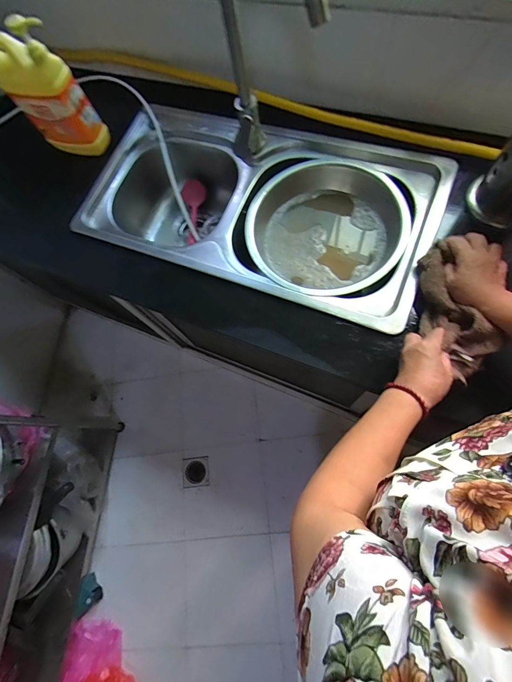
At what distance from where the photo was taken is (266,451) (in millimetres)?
1175

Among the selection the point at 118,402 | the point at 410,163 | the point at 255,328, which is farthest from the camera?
the point at 118,402

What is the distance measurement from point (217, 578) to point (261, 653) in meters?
0.236

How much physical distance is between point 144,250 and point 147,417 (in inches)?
31.84

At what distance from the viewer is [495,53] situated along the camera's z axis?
1.715 feet

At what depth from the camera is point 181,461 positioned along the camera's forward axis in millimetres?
1199

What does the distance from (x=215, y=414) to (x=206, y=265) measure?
0.743 m

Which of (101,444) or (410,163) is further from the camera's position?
(101,444)

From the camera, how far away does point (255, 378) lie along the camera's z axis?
49.09 inches

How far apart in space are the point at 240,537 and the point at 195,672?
413mm

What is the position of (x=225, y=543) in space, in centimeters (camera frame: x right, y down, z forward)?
(-10.4, 68.2, 108.9)

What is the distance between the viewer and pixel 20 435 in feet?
3.059

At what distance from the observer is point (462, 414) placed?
0.650m

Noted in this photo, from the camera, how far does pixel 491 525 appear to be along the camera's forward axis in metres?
0.188

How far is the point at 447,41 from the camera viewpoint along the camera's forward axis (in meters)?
0.532

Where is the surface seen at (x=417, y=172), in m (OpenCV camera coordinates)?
(0.308, -0.323, 0.618)

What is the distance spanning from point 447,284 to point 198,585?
1171 mm

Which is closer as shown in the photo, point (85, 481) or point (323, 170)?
point (323, 170)

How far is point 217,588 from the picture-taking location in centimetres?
105.3

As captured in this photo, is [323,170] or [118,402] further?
[118,402]

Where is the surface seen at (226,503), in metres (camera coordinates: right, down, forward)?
(-0.104, 0.571, 1.137)

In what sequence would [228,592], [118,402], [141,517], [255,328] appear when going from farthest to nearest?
[118,402], [141,517], [228,592], [255,328]

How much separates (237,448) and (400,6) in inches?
46.26
